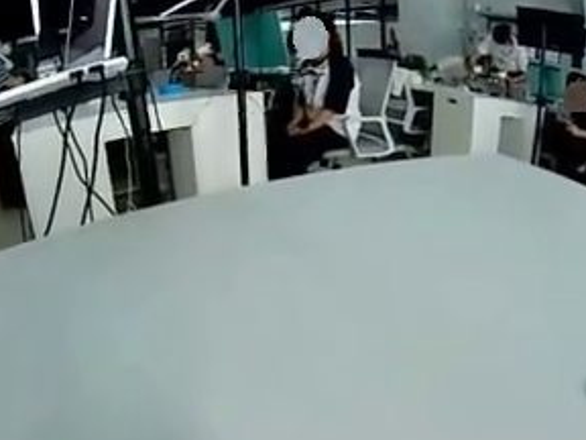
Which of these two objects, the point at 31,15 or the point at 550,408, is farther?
the point at 31,15

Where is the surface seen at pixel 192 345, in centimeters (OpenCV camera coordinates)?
(-6.0, 7.5, 24.6)

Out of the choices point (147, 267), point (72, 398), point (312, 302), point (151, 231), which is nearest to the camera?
point (72, 398)

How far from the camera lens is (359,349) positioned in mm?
247

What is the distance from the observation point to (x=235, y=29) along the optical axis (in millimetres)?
1571

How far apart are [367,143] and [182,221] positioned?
83.30 inches

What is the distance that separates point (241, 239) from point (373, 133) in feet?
7.23

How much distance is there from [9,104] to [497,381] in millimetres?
528

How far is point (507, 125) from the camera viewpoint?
3276 millimetres

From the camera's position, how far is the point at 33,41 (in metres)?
3.85

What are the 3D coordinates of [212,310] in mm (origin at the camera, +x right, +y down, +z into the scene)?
(-54, 61, 282)

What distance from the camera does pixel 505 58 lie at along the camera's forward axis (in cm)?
371.3

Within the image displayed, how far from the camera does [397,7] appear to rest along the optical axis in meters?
5.21

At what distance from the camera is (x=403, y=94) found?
11.506 ft

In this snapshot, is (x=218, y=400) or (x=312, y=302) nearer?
(x=218, y=400)

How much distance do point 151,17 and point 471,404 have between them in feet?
15.90

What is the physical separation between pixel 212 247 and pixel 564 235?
1.335 ft

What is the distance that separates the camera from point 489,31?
13.556 feet

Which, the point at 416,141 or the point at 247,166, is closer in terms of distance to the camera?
the point at 247,166

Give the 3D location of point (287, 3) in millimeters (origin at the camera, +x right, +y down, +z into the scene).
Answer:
(50, -2767, 4978)

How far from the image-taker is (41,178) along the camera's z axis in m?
1.70

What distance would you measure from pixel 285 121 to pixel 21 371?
2204 millimetres

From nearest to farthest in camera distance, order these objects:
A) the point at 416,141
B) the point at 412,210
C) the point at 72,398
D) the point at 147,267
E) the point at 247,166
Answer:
1. the point at 72,398
2. the point at 147,267
3. the point at 412,210
4. the point at 247,166
5. the point at 416,141
